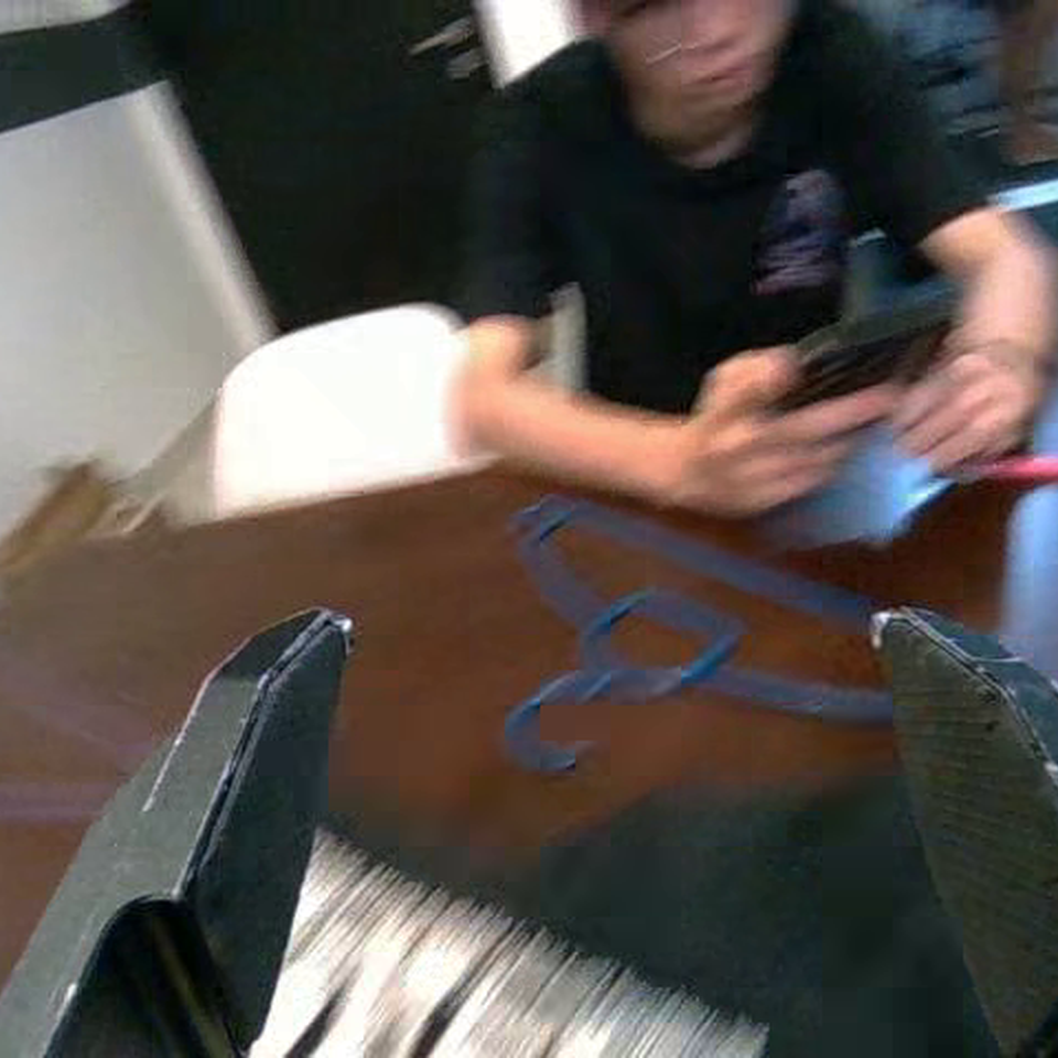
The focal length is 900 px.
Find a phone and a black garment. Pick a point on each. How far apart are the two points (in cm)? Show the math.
Phone: at (889, 347), depth ~ 44.6 cm
Black garment: at (699, 265), depth ~ 82.2 cm
Difference across the image ~ 15.2 cm
Depth difference = 82.2 - 44.6 = 37.6 cm
Distance = sqrt(difference across the image**2 + depth difference**2) = sqrt(15.2**2 + 37.6**2) = 40.6 cm
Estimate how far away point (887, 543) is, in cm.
54.0
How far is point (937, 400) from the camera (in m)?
0.495
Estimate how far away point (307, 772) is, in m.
0.094
